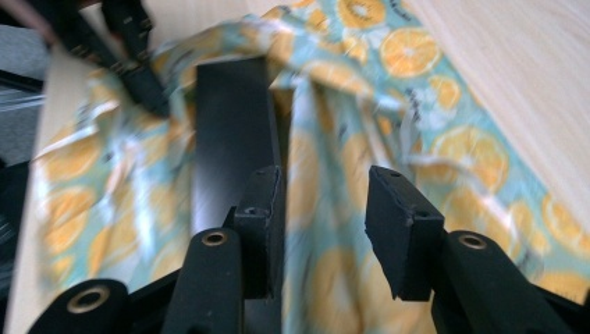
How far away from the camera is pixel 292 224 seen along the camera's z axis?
0.599 ft

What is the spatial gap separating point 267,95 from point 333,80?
0.056 metres

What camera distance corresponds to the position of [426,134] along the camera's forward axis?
0.214m

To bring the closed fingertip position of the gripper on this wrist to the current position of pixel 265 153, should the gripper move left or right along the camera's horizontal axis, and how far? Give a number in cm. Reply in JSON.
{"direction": "left", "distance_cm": 2.6}

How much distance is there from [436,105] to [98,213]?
0.259 meters

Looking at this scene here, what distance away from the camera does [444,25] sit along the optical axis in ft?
0.958

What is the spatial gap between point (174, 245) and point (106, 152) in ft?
0.323

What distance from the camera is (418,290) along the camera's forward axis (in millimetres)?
74

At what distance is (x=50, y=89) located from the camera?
0.871 ft

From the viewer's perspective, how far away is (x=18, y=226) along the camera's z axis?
0.265 metres

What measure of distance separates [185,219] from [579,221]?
0.269 metres

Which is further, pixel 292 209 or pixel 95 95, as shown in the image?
pixel 95 95

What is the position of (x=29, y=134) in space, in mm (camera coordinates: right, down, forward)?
(-883, -109, 1002)

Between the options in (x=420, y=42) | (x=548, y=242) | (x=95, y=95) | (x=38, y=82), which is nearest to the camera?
(x=548, y=242)

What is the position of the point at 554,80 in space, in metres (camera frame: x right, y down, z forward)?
(0.225, -0.075, 0.260)

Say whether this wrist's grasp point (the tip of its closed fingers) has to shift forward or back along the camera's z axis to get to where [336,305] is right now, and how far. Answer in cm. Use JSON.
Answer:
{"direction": "forward", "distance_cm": 6.1}

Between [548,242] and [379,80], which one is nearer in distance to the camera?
[548,242]

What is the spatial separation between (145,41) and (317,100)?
5.35 inches

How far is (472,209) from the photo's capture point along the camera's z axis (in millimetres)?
194

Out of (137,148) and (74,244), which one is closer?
(74,244)

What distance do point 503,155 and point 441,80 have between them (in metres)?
0.074

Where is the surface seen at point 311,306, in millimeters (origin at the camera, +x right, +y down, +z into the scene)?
(9, 78, 168)

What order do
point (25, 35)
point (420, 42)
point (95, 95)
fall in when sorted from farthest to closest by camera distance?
point (25, 35) → point (420, 42) → point (95, 95)

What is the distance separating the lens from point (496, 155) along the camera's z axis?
209mm

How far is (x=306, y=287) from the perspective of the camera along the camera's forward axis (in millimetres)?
171

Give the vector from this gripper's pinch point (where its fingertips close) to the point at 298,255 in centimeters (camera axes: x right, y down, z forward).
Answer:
(-0.7, 4.5, 6.4)

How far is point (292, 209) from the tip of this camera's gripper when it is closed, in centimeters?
7.7
